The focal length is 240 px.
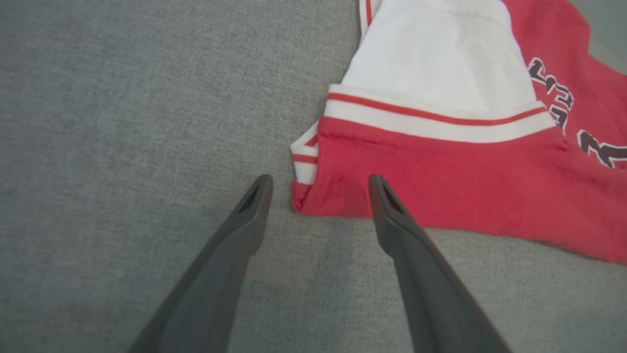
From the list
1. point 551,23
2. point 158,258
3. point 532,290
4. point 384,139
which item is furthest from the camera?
point 551,23

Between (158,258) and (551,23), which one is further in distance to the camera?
(551,23)

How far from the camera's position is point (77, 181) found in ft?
0.31

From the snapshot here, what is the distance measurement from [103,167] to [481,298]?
0.668 ft

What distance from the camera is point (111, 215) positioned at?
0.10 m

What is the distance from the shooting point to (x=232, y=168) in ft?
0.36

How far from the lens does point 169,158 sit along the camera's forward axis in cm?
10.4

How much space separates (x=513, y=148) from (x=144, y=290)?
0.21m

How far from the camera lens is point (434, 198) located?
0.13m

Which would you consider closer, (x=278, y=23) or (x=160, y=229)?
(x=160, y=229)

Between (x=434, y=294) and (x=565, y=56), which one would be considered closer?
(x=434, y=294)

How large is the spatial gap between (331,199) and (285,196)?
22 mm

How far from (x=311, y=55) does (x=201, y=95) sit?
0.06m

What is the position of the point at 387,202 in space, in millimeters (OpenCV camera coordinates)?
(27, 12, 87)

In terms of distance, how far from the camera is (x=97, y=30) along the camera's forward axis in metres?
0.11

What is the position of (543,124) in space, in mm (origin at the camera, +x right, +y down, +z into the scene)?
(153, -30, 152)

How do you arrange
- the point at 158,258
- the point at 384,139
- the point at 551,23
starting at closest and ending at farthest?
the point at 158,258
the point at 384,139
the point at 551,23

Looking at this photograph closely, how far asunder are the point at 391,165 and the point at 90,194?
0.14 metres

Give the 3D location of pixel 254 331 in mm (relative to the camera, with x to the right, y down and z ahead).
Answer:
(-25, 70, 102)

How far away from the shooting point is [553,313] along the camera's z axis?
14.9cm

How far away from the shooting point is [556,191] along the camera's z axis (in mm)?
153

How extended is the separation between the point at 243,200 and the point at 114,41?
10.0 cm

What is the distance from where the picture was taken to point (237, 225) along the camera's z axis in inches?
3.02
